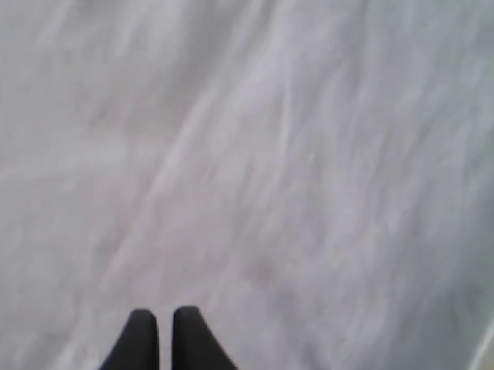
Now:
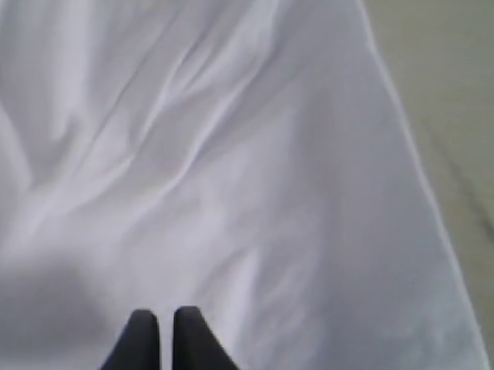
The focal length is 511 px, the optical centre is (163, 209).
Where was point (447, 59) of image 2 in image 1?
out of view
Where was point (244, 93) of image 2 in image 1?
out of view
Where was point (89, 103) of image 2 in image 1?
out of view
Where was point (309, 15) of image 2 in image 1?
out of view
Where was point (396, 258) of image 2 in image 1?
out of view
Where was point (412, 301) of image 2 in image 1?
out of view
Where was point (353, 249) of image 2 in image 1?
out of view
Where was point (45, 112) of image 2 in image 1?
out of view
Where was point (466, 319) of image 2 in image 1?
out of view
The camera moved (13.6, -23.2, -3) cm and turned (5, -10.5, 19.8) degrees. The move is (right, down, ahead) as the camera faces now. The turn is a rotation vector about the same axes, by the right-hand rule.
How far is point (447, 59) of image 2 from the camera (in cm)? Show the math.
Match in image 1: out of view, so can't triangulate
Depth ≈ 14.2 cm
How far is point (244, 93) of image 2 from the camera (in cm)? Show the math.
Match in image 1: out of view, so can't triangulate
Depth ≈ 15.1 cm
